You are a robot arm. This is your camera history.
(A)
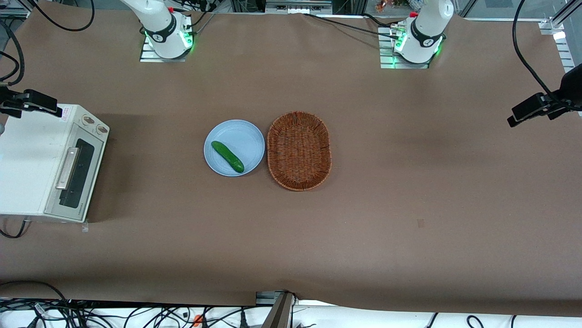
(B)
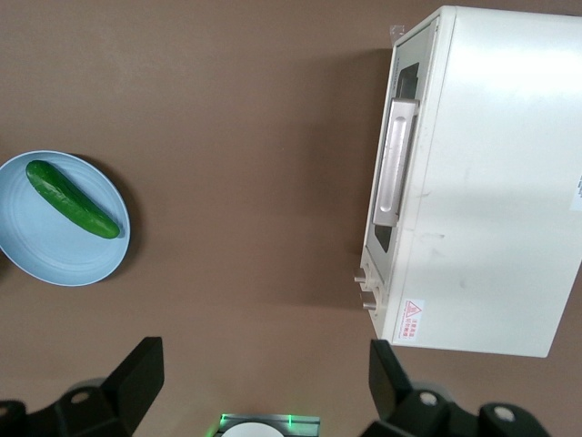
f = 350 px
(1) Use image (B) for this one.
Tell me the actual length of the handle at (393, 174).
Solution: 5.3 inches
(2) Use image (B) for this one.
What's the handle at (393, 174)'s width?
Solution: 1.0 inches
